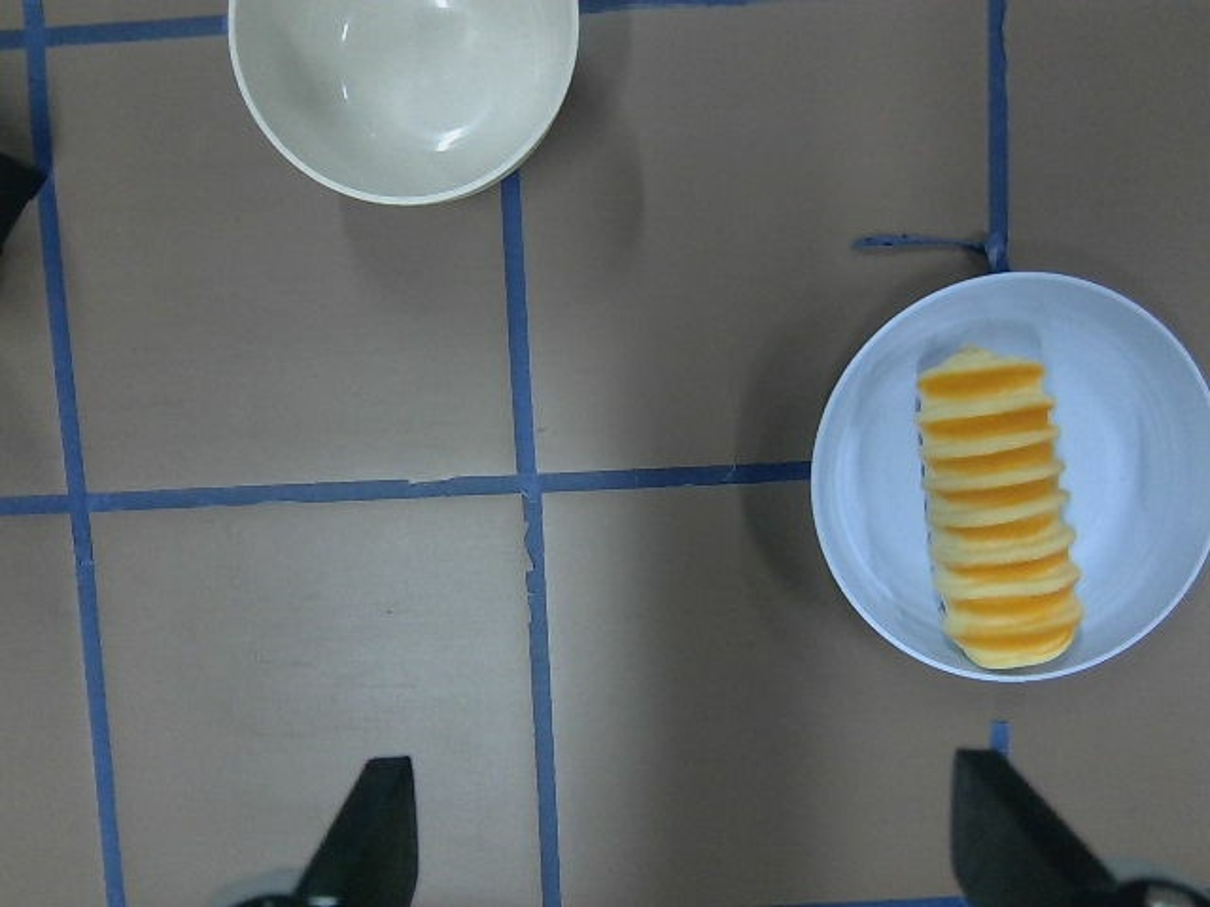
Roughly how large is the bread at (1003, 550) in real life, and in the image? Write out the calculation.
Actual span ≈ 15.5 cm
Opposite edges: (976, 348), (1019, 666)
Apparent span = √((1019 - 976)² + (666 - 348)²) = 321 px
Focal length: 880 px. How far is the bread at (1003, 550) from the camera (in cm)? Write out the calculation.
Depth = focal length × actual span / apparent span = 880 × 15.5 / 321 = 42.5 cm
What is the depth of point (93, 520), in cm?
46.7
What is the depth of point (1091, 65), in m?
0.435
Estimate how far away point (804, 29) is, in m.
0.436
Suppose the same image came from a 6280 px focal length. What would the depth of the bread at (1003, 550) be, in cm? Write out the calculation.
Depth = focal length × actual span / apparent span = 6280 × 15.5 / 321 = 303.2 cm
